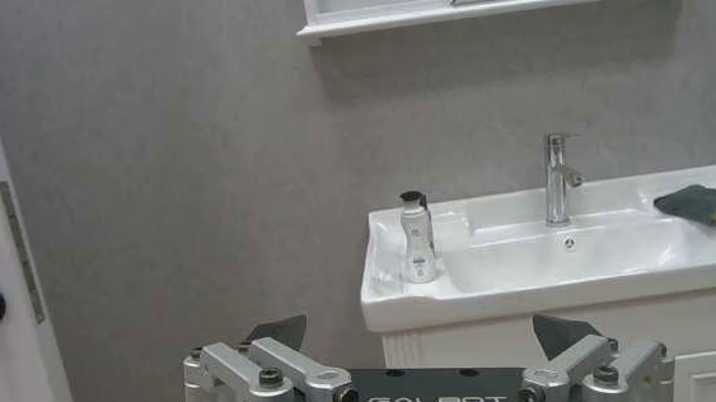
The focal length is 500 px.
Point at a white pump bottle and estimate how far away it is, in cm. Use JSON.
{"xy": [419, 239], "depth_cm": 78.7}
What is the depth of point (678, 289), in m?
0.657
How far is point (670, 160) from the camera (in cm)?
109.8
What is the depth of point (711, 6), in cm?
103.8
